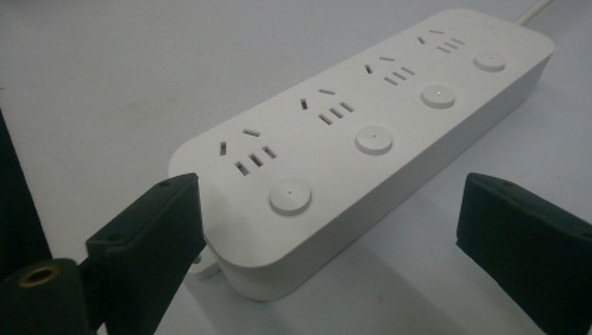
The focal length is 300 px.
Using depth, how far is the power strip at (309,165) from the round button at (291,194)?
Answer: 16 millimeters
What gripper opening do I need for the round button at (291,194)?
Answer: 14 millimeters
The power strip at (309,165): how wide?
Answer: 74 millimeters
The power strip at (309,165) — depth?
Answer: 117 millimeters
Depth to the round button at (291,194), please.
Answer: 107 millimeters
